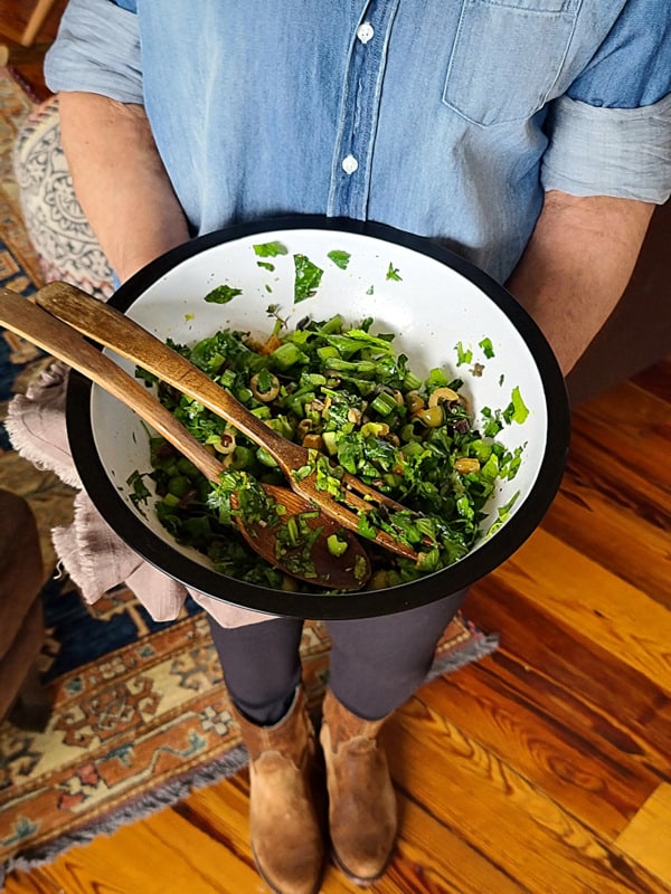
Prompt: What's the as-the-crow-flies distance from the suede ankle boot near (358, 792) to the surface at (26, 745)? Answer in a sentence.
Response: Between the suede ankle boot near (358, 792) and the surface at (26, 745), the distance is 0.51 m.

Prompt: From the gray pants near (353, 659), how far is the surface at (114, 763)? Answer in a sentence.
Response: The distance separating the gray pants near (353, 659) and the surface at (114, 763) is roughly 0.49 m.

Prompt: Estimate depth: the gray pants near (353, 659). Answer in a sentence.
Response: Looking through the camera, the gray pants near (353, 659) are about 1.74 m away.

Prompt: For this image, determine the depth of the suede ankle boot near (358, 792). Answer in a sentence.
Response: The suede ankle boot near (358, 792) appears at a camera distance of 1.90 m.

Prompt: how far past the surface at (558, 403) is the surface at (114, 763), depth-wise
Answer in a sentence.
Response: Along the viewing axis, the surface at (114, 763) lies beyond the surface at (558, 403) by 0.63 m.

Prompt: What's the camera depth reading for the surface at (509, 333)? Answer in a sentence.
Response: The estimated depth of the surface at (509, 333) from the camera is 1.45 m.

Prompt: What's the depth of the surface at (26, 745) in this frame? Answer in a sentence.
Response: The distance between the lens and the surface at (26, 745) is 2.03 m.

